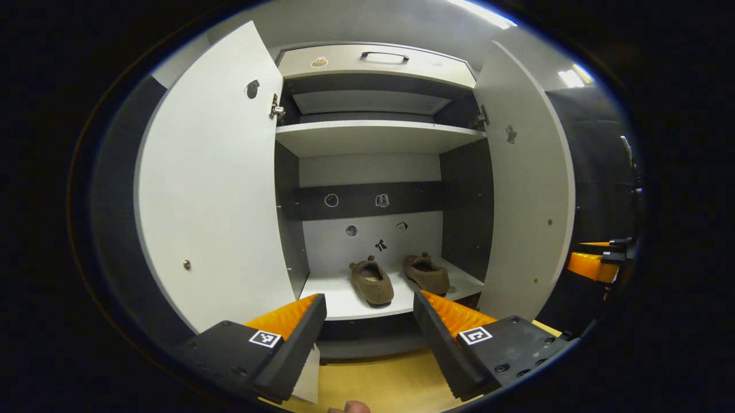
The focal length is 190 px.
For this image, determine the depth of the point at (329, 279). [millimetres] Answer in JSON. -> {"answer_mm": 536}
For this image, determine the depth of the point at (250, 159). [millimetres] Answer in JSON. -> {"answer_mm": 208}
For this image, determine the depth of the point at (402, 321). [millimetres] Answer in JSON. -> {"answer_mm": 510}
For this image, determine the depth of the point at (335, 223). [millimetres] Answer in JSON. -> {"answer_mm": 594}
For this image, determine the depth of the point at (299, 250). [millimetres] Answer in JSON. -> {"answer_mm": 496}
